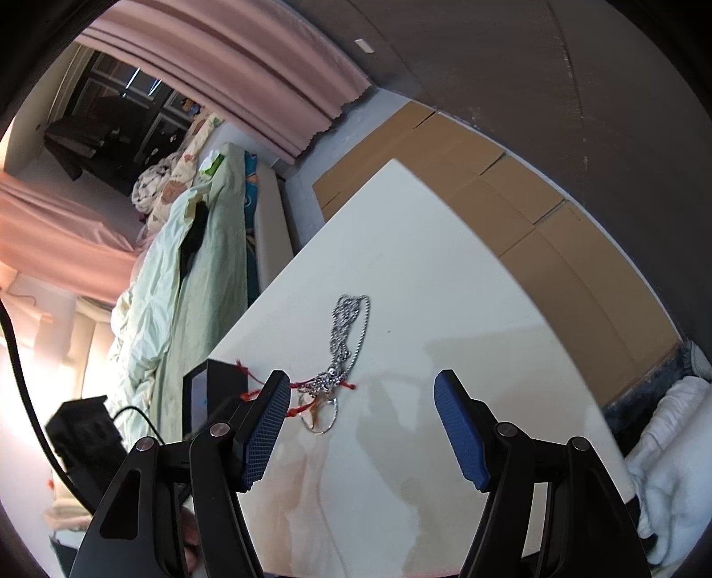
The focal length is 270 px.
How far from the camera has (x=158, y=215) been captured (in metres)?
1.486

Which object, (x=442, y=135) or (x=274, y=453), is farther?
(x=442, y=135)

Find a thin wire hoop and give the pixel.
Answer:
[321,416]

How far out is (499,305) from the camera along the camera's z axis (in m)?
0.164

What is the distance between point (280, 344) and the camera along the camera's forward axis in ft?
1.013

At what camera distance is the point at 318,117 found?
1.296 meters

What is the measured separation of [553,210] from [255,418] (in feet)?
2.455

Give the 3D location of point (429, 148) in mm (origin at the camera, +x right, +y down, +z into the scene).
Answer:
(260, -584, 876)

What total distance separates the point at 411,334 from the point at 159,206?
6.669 feet

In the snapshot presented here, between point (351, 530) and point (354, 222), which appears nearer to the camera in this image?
point (351, 530)

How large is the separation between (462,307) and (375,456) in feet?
0.430

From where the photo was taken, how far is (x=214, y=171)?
106.2cm

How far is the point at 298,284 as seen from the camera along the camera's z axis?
0.320 meters

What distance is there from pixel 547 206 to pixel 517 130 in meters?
0.220

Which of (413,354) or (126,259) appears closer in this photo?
(413,354)

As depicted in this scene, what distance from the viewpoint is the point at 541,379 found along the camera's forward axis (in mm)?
132

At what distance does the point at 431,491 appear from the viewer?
0.506 ft

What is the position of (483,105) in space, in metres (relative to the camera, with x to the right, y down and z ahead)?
(0.354, -0.576, 0.571)
